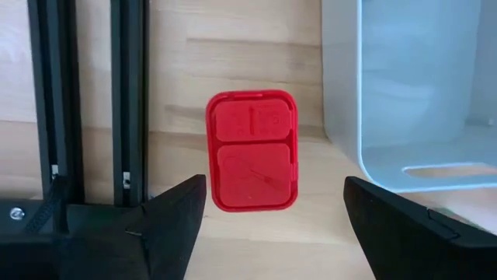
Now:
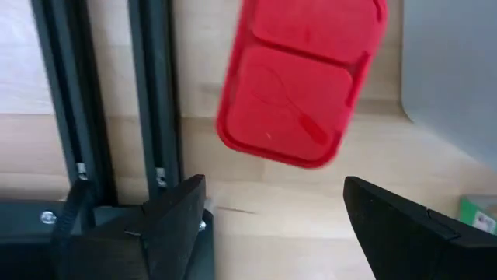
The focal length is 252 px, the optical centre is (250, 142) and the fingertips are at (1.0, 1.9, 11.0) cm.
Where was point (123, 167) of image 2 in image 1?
[92, 170]
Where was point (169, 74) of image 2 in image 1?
[140, 97]
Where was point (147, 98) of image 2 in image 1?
[120, 116]
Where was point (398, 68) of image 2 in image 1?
[321, 101]
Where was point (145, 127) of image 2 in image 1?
[116, 139]
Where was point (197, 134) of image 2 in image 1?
[161, 145]
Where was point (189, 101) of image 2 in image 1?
[156, 117]
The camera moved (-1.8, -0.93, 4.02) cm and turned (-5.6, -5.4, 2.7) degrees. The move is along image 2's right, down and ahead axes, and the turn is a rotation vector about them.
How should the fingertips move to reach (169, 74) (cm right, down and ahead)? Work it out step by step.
In image 1: (140, 97)
Lens distortion: small
Corrected for the turn = (140, 97) rotated by (5.6, 5.4, -2.7) degrees = (163, 78)
Shift in x = 163 - 169 = -6 px, too small to triangulate
Depth by eye ≈ 15.3 cm
Right of the camera = (x - centre x) · depth / focal length = (169 - 250) · 15.3 / 252 = -4.9 cm
Down from the camera = (y - centre y) · depth / focal length = (74 - 142) · 15.3 / 252 = -4.1 cm
From the fingertips = (right, down, depth) - fingertips = (-4.9, -4.1, 15.3) - (1.0, 1.9, 11.0) = (-5.9, -6.0, 4.3) cm
Would closing now pinch that exact spot? no
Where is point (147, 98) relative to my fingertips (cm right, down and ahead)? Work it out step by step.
In image 1: (120, 116)
Lens distortion: small
Corrected for the turn = (120, 116) rotated by (5.6, 5.4, -2.7) degrees = (146, 98)
Shift in x = 146 - 147 = -1 px, too small to triangulate
Depth by eye ≈ 15.4 cm
Right of the camera = (x - centre x) · depth / focal length = (147 - 250) · 15.4 / 252 = -6.3 cm
Down from the camera = (y - centre y) · depth / focal length = (98 - 142) · 15.4 / 252 = -2.7 cm
From the fingertips = (right, down, depth) - fingertips = (-6.3, -2.7, 15.4) - (1.0, 1.9, 11.0) = (-7.3, -4.6, 4.4) cm
Would closing now pinch that exact spot? no
